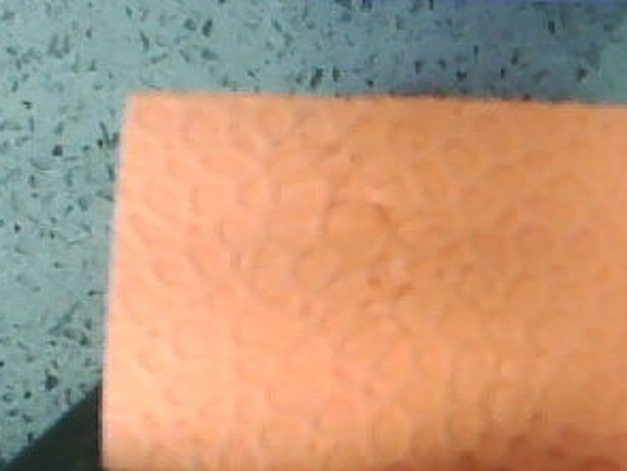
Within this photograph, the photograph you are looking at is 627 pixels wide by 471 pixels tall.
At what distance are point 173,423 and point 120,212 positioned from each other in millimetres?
20

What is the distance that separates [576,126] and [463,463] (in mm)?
34

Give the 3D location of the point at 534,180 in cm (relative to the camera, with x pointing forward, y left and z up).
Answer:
(9.9, -2.1, 0.5)

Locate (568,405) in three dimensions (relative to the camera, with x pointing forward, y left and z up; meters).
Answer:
(0.096, -0.024, -0.016)

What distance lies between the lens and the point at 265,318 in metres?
0.098

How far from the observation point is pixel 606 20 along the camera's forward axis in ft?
0.553

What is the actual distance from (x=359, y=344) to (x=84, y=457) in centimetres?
2.6

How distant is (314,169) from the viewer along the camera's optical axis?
100 mm

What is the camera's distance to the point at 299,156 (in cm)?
10.0

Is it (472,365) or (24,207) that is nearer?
(472,365)

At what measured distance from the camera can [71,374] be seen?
16.9 centimetres

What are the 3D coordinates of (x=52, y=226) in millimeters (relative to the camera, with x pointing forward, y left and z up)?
(172, 41, 2)

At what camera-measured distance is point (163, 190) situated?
10.0cm

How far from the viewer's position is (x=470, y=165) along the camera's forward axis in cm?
10.0

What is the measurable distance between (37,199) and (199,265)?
0.081 m

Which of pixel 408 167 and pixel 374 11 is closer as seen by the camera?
pixel 408 167

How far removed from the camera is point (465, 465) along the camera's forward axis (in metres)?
0.095

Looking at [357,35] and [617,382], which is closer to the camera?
[617,382]

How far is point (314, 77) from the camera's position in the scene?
17.1 cm
